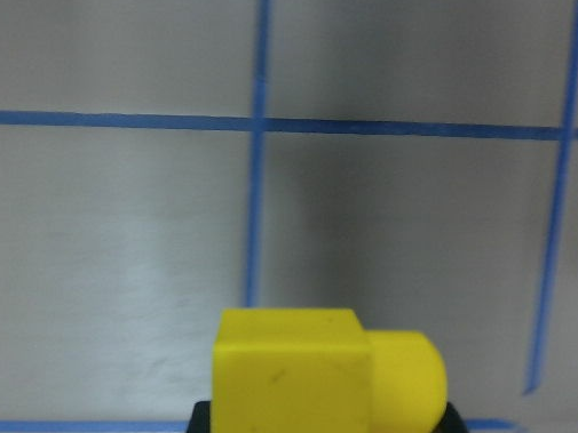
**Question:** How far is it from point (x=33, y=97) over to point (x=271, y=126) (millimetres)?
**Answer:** ~174 millimetres

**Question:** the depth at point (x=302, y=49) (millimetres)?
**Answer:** ~397 millimetres

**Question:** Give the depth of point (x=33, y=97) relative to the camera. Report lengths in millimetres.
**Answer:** ~388 millimetres

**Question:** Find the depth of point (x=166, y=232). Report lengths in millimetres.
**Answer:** ~405 millimetres

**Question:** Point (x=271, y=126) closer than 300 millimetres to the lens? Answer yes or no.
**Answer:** no

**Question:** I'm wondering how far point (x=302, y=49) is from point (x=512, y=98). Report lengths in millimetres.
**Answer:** ~165 millimetres

